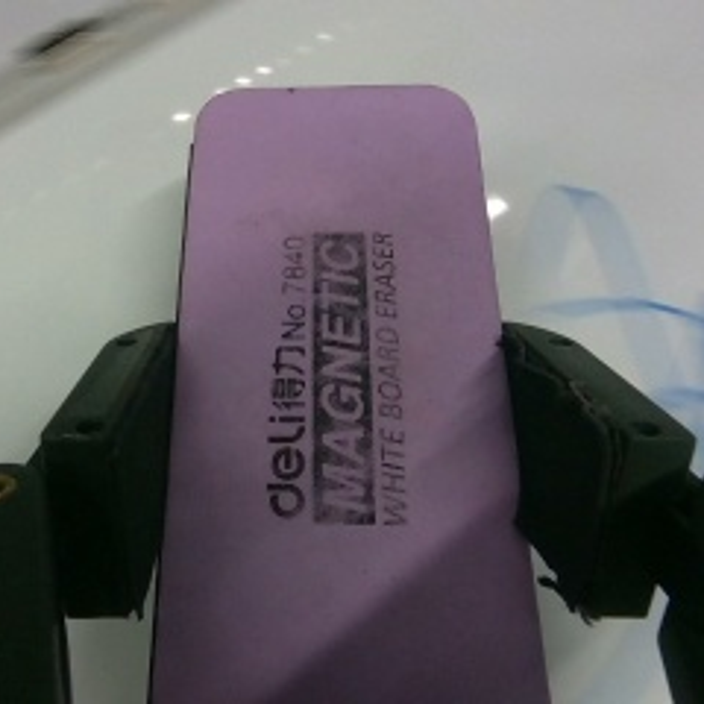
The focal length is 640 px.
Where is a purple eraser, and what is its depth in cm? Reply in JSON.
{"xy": [347, 588], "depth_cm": 7.8}
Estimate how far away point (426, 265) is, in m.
0.093
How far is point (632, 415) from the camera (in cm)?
6.8
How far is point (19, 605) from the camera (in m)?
0.050
